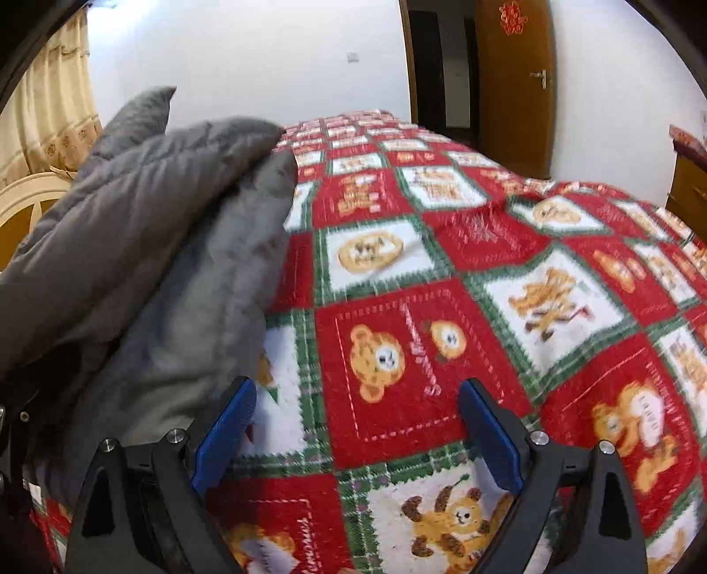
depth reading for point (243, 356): 4.9 inches
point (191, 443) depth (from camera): 2.6 inches
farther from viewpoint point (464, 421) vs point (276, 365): point (276, 365)
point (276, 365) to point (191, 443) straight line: 3.2 inches
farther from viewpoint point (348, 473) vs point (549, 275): point (549, 275)
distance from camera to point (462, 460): 3.8 inches
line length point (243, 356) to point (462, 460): 4.4 inches
